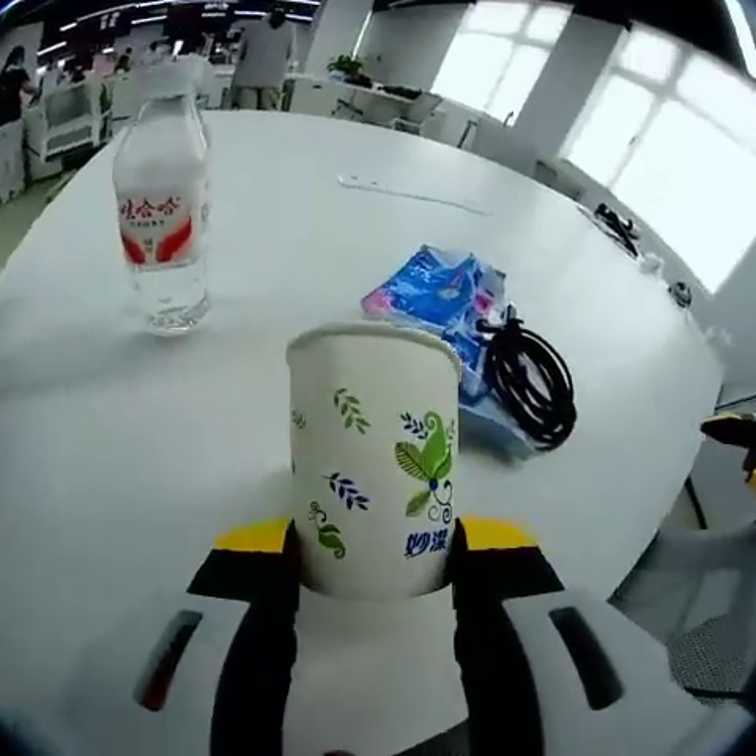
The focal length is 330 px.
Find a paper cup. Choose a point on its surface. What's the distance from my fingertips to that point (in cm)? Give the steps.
Where the fingertips would meet: at (369, 503), depth ~ 12.4 cm
Paper cup: at (374, 385), depth ~ 9.3 cm
Ahead = object depth - fingertip depth = 9.3 - 12.4 = -3.1 cm
Right of the fingertips ~ 0.2 cm
Down from the fingertips ~ -4.8 cm
Straight-line distance = sqrt(ahead**2 + right**2 + down**2) = sqrt((-3.1)**2 + 0.2**2 + (-4.8)**2) = 5.7 cm
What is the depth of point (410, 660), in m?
0.129
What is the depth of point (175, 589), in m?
0.118
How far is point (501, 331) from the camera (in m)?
0.269
